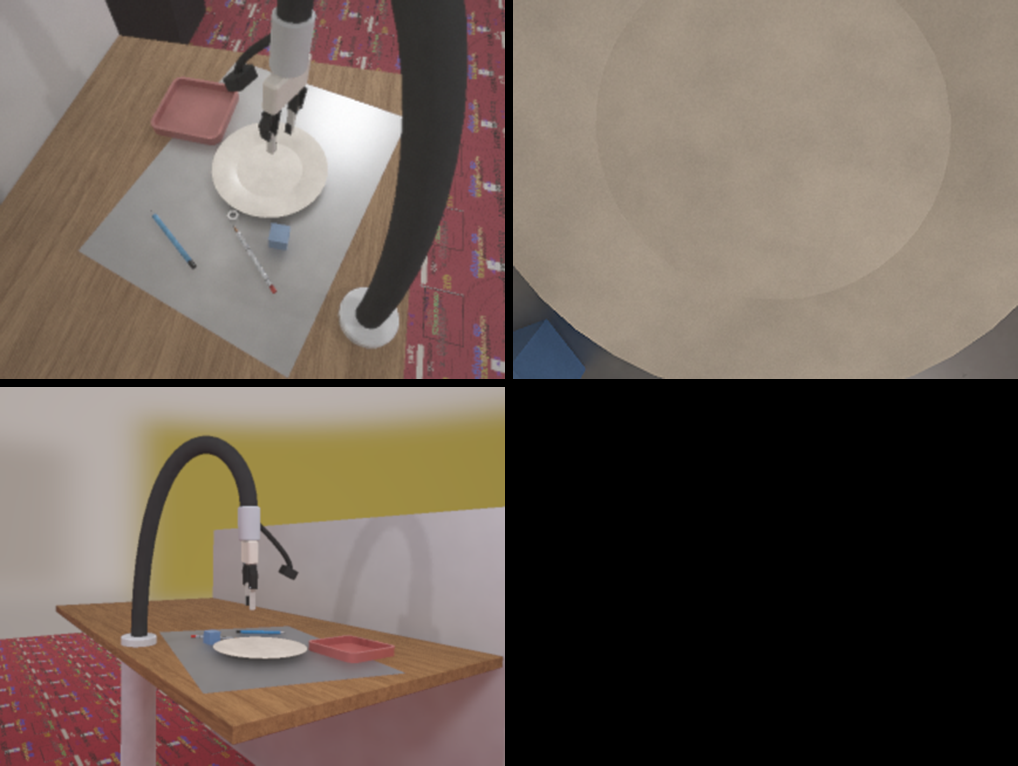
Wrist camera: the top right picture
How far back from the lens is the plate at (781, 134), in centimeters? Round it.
19 cm

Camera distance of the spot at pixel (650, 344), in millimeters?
218 mm

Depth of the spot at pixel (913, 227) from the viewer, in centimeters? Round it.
20 cm

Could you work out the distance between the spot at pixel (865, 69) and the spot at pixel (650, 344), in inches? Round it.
6 in

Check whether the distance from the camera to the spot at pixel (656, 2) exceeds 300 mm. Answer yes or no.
No

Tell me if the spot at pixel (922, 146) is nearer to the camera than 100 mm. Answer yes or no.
No

